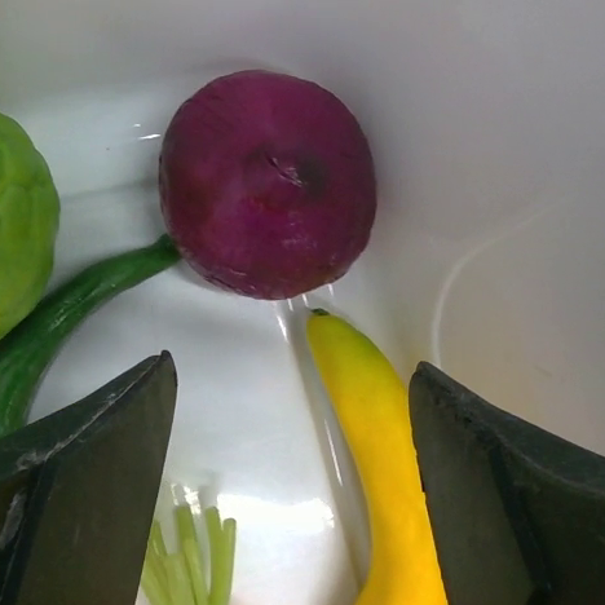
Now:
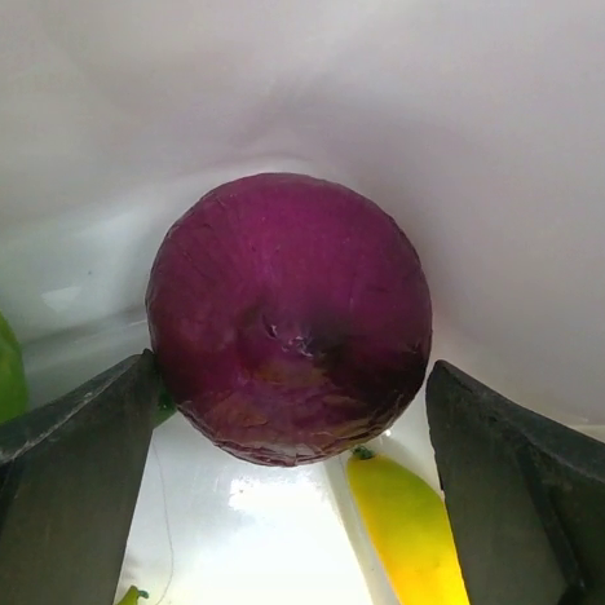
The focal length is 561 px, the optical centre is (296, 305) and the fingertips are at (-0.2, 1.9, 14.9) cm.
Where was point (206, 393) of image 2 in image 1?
[210, 221]
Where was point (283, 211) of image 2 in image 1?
[278, 89]
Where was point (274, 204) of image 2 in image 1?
[271, 84]
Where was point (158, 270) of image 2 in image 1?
[172, 133]
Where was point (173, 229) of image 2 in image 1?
[185, 104]
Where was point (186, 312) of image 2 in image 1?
[199, 157]
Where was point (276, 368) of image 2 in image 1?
[273, 195]
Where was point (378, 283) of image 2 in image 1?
[346, 151]
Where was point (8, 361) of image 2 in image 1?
[50, 186]
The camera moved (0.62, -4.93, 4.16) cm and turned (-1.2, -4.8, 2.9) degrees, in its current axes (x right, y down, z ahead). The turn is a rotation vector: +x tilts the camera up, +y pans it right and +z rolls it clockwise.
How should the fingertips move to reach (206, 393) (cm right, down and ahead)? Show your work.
Match in image 1: (210, 221)
Lens distortion: small
Without the rotation = (210, 221) rotated by (1.2, 4.8, -2.9) degrees = (253, 213)
Shift in y = 213 − 393 = -180 px
Pixels from centre = 213 − 305 = -92 px
Depth = (focal length × move down − pixels from centre × move ahead) / shift = (561 × (-4.93) − (-92) × 4.16) / (-180) = (-2765.73 − (-382.72)) / (-180) = -2383.01 / (-180) = 13.2 cm
Right of the camera = (x − centre x) × depth / focal length = (206 − 296) × 13.2 / 561 = -2.1 cm
Down from the camera = (y − centre y) × depth / focal length = (393 − 305) × 13.2 / 561 = 2.1 cm
From the fingertips = (right, down, depth) − fingertips = (-2.1, 2.1, 13.2) − (-0.2, 1.9, 14.9) = (-1.9, 0.2, -1.7) cm
Would closing now pinch that exact spot? maybe
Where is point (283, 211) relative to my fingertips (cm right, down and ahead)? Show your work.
Match in image 1: (278, 89)
Lens distortion: small
Without the rotation = (278, 89) rotated by (1.2, 4.8, -2.9) degrees = (314, 75)
Shift in y = 75 − 211 = -136 px
Pixels from centre = 75 − 305 = -230 px
Depth = (focal length × move down − pixels from centre × move ahead) / shift = (561 × (-4.93) − (-230) × 4.16) / (-136) = (-2765.73 − (-956.8)) / (-136) = -1808.93 / (-136) = 13.3 cm
Right of the camera = (x − centre x) × depth / focal length = (283 − 296) × 13.3 / 561 = -0.3 cm
Down from the camera = (y − centre y) × depth / focal length = (211 − 305) × 13.3 / 561 = -2.2 cm
From the fingertips = (right, down, depth) − fingertips = (-0.3, -2.2, 13.3) − (-0.2, 1.9, 14.9) = (-0.1, -4.1, -1.6) cm
Would closing now pinch that exact spot? no
